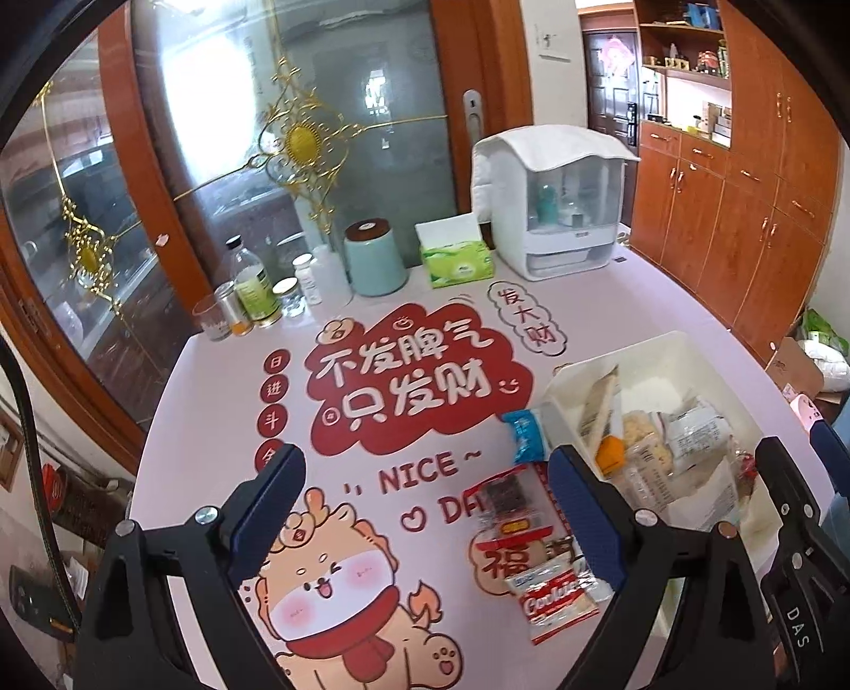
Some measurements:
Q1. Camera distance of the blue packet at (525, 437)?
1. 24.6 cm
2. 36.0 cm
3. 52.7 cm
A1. 2. 36.0 cm

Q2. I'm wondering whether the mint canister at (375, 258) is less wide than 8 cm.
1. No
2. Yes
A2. 1. No

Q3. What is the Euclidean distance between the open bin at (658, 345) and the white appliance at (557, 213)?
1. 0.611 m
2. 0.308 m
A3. 2. 0.308 m

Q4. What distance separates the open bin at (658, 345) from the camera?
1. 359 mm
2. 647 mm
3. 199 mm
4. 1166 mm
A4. 1. 359 mm

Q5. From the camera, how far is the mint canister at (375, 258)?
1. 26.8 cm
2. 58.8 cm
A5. 2. 58.8 cm

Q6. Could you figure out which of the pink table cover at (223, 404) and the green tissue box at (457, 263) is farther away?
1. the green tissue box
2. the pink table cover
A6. 1. the green tissue box

